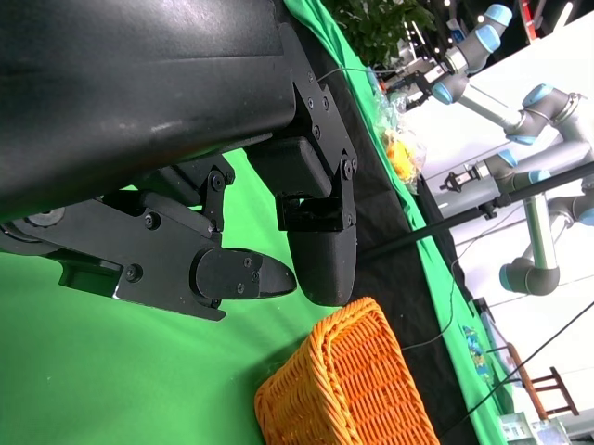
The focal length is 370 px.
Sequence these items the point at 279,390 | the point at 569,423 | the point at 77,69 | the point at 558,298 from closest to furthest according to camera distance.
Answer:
the point at 77,69, the point at 279,390, the point at 569,423, the point at 558,298

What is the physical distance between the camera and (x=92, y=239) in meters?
0.074

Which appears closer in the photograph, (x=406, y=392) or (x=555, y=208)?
(x=406, y=392)

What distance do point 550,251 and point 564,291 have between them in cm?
60.3

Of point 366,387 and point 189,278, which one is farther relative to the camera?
point 366,387

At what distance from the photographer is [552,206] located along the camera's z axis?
1516 millimetres

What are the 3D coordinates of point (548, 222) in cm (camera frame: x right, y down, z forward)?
(85.5, 0.0, 125.7)

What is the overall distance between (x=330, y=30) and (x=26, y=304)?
96.6 cm

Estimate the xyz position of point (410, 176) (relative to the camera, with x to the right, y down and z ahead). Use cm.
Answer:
(28.4, -12.3, 96.3)

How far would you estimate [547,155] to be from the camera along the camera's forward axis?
1.469 meters

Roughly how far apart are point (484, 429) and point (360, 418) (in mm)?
584

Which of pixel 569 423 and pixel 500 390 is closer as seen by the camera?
pixel 500 390

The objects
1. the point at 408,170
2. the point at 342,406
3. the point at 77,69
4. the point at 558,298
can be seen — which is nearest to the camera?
the point at 77,69

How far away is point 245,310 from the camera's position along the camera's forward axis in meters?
0.326

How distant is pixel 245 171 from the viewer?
431 mm

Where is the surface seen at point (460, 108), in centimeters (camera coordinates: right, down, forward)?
(78.8, -57.1, 180.8)

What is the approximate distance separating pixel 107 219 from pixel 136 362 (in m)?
0.173

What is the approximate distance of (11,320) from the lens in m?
0.172

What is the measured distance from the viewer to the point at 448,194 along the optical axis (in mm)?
1595

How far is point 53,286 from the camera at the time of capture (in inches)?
7.65

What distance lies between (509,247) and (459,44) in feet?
3.780

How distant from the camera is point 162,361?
23.2cm

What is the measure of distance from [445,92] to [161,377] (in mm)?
1463
